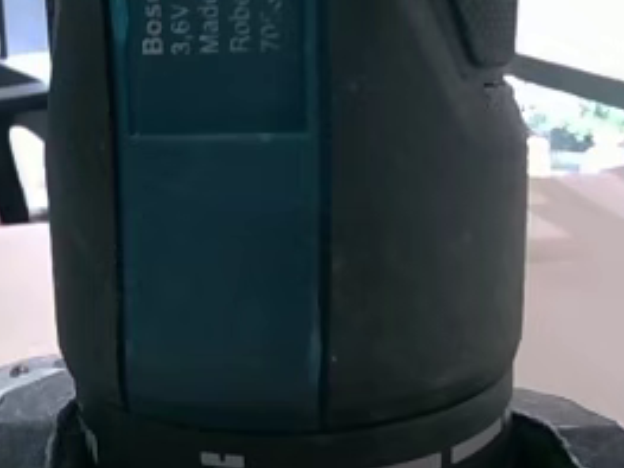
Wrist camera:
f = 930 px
Depth of point <72, 172> from the viewer? Round it.
3 inches
depth of point <482, 229>
Round it.
3 inches
Along the viewing direction, how far away is point <376, 333>? Round it.
3 inches
how far away is point <122, 459> from the camera in this shot
Round it.
3 inches
